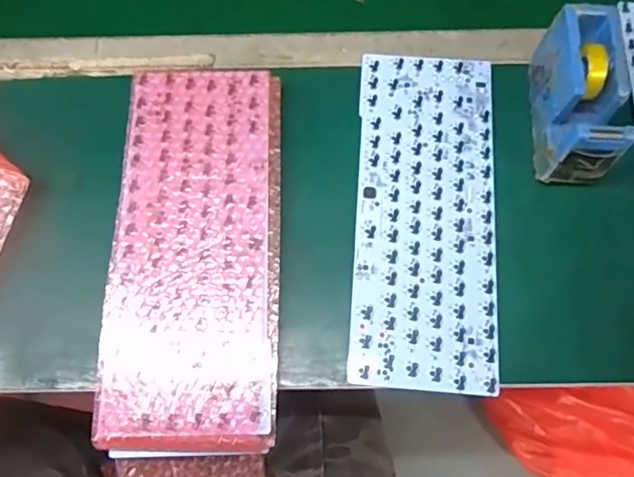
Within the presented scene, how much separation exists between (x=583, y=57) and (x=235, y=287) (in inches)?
13.16

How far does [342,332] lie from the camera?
1.455ft

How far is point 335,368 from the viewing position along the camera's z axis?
1.428 ft

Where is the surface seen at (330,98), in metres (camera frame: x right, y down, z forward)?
(0.013, -0.132, 0.512)

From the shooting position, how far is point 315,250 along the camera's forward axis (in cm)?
46.2

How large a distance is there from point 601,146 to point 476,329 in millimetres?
173

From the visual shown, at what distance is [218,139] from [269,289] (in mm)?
142

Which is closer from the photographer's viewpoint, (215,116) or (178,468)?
(178,468)

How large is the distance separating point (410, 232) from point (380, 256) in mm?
35

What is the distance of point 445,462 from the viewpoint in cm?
100.8

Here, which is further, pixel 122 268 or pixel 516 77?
pixel 516 77

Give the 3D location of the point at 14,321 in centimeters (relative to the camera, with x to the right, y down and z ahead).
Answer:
(-25.1, 6.9, 43.9)

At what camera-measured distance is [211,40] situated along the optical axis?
530 mm

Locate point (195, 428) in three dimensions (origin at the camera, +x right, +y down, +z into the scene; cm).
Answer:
(-8.9, 14.0, 39.2)

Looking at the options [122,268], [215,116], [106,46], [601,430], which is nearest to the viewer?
[122,268]

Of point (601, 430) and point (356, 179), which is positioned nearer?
point (356, 179)

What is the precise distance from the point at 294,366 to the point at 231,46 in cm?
31.3

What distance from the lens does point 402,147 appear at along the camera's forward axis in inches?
19.52

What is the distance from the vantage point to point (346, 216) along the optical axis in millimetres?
475

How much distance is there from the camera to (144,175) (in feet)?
1.485

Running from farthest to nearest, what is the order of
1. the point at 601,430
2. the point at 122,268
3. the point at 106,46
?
the point at 601,430 → the point at 106,46 → the point at 122,268

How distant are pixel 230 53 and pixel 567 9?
301mm

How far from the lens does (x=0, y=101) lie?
0.508m
